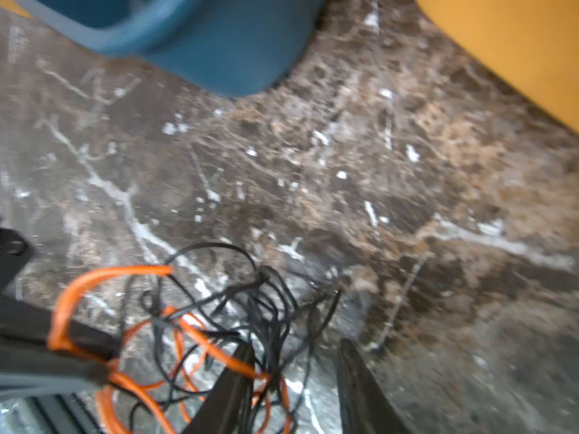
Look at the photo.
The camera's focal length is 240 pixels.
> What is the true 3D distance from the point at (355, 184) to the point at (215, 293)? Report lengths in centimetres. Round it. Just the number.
10
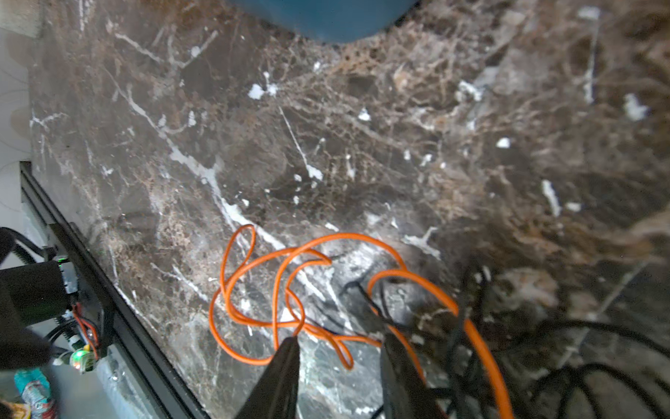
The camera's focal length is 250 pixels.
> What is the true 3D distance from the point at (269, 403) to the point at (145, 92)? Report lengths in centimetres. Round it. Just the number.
23
